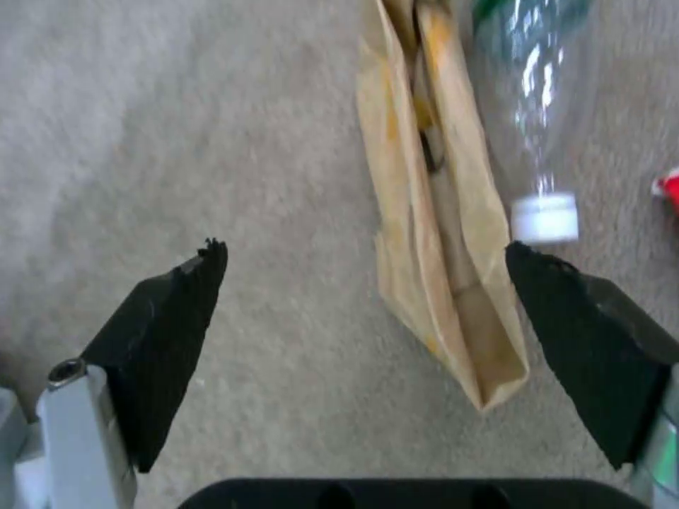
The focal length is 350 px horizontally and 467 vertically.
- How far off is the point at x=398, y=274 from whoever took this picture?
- 21.0 centimetres
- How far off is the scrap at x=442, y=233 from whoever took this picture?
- 20.9 centimetres
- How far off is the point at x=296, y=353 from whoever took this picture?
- 24.0 centimetres
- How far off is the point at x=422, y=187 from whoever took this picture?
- 19.5 centimetres
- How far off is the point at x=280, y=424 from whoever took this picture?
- 23.7 centimetres
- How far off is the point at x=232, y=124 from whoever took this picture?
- 27.3 centimetres
